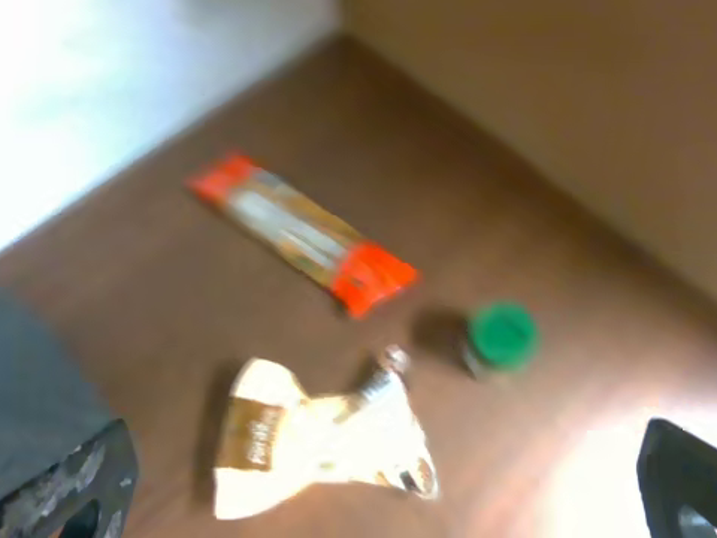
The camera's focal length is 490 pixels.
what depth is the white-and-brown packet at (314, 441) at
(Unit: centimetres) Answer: about 48.8 centimetres
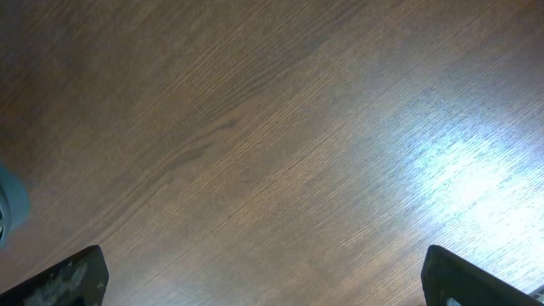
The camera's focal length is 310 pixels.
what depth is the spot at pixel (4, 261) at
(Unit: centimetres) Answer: about 35.9 centimetres
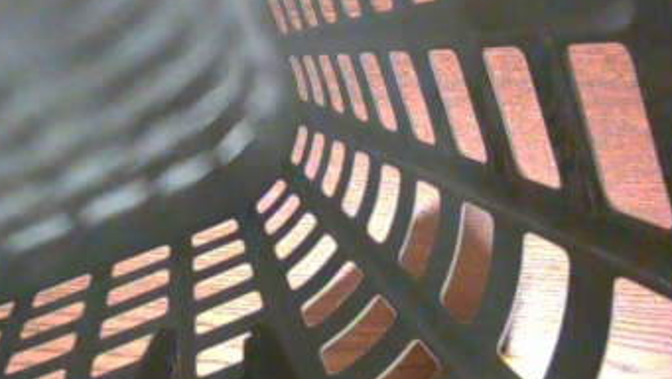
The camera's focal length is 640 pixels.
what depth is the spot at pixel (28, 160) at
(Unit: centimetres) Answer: about 26.9 centimetres
